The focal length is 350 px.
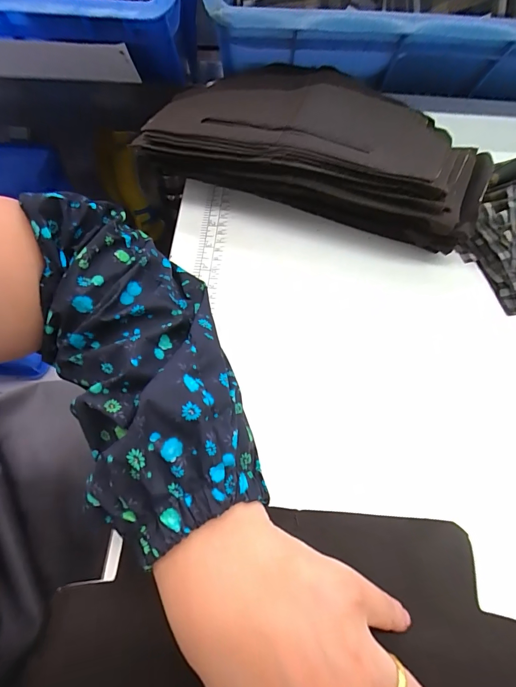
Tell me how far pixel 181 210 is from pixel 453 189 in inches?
9.88

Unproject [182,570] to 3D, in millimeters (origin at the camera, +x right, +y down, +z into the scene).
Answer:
(-33, 100, 156)

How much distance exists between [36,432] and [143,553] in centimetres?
31.1

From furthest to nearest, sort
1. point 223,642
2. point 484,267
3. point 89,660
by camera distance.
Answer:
point 484,267 > point 89,660 > point 223,642

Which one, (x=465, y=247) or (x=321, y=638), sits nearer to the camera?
(x=321, y=638)

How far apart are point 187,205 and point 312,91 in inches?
6.86

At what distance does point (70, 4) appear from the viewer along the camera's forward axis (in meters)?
0.346

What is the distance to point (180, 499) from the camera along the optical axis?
16.1 cm

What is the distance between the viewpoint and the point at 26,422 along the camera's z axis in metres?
0.411

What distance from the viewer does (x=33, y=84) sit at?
17.27 inches

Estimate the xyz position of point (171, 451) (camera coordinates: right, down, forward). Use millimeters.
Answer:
(-39, 49, 162)

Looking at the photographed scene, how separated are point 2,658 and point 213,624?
0.278 meters

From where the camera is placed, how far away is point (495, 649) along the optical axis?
202 mm

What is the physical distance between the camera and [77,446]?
381 millimetres

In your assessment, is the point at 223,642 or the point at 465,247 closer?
the point at 223,642

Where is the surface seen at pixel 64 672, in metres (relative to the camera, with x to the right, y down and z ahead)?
(-0.105, 0.179, 0.192)

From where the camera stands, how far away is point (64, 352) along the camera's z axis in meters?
0.201

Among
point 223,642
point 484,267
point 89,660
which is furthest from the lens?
point 484,267

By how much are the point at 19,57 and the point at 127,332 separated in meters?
0.417

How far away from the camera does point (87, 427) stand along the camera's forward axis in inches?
7.58

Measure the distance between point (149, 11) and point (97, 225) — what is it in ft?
0.982

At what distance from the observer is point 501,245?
30.8 centimetres

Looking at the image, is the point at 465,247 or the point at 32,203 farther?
the point at 465,247
